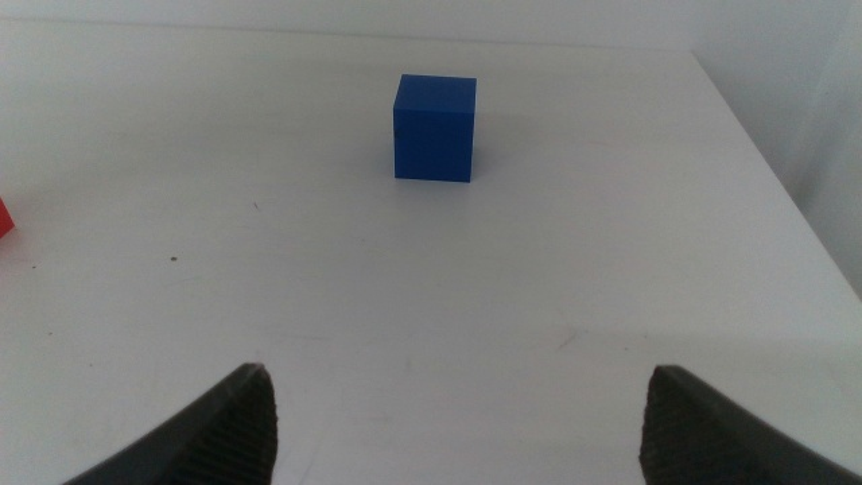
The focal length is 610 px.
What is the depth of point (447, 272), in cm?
34.5
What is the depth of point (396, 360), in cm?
29.4
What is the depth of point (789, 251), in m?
0.369
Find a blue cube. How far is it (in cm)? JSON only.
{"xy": [437, 127], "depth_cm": 38.4}
